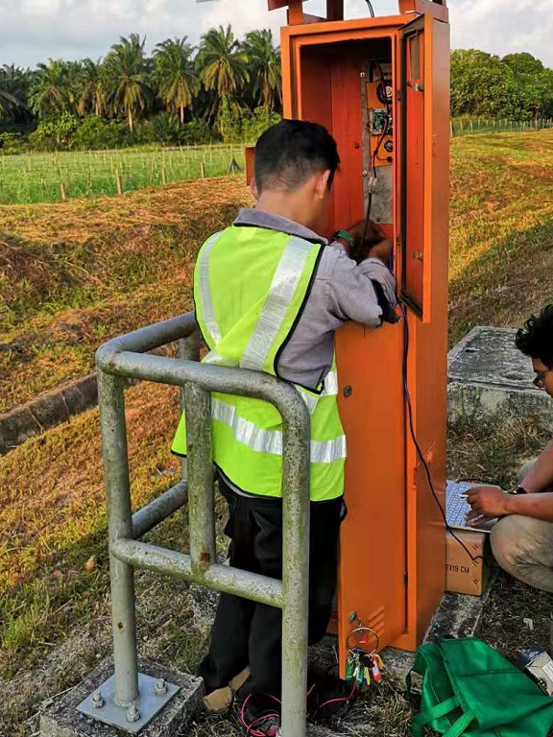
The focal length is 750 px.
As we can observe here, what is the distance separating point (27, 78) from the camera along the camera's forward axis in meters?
54.8

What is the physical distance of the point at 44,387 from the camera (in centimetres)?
830

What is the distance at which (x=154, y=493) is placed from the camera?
5.17 meters

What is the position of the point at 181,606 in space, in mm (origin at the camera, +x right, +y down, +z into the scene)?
(-456, 1147, 3677)

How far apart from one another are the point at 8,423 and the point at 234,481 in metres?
5.75

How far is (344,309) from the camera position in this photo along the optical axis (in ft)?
7.40

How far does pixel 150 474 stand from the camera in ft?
18.2

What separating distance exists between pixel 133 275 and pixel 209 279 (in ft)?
34.8

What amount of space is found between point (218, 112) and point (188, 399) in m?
52.0

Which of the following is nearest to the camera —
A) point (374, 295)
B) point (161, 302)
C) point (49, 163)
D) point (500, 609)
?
point (374, 295)

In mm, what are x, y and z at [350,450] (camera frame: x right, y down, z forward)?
(262, 287, 2638)

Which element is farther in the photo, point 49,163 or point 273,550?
point 49,163

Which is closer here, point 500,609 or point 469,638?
point 469,638

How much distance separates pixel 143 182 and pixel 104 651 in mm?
18444

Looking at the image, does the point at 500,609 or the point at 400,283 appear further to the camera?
the point at 500,609

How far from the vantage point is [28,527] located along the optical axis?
16.8ft

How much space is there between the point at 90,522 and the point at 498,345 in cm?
359

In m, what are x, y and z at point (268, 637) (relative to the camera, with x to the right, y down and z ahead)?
(-0.03, 0.94, 2.64)

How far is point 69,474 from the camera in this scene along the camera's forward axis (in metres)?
6.05

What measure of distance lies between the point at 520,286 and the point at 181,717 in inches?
339

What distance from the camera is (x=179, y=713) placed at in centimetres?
251

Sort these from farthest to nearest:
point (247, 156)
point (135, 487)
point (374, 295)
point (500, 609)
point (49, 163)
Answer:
point (49, 163) > point (135, 487) > point (500, 609) > point (247, 156) > point (374, 295)

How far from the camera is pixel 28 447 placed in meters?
6.70
